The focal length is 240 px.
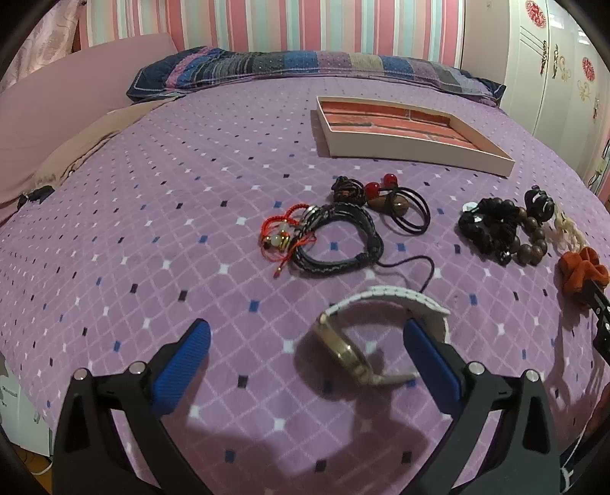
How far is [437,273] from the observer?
15.7 cm

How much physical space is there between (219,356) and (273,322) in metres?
0.042

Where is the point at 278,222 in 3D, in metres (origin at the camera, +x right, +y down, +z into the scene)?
(-0.023, -0.023, 0.195)

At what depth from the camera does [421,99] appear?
0.630 metres

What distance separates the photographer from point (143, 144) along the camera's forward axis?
0.395 metres

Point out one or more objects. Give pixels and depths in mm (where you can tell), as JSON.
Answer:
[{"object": "red string bracelet", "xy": [277, 236]}, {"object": "striped pillow", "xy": [305, 68], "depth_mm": 885}, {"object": "pink headboard", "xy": [76, 87]}, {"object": "black cord bracelet", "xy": [338, 244]}, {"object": "white-strapped watch", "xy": [365, 334], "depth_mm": 135}]

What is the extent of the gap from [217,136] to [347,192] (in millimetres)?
295

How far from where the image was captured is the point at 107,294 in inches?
5.81

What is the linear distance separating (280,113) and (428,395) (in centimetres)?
52.0

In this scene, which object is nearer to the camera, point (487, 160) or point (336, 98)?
point (487, 160)

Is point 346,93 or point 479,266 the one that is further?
point 346,93

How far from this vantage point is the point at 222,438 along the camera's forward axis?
9.7 centimetres

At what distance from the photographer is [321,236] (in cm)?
18.6

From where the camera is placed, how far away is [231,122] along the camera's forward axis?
42.0 centimetres

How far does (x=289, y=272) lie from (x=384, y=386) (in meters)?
0.100

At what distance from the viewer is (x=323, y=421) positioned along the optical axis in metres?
0.107

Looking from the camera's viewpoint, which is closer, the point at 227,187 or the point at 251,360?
the point at 251,360

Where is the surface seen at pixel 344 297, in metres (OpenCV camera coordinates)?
(0.025, 0.031, 0.150)
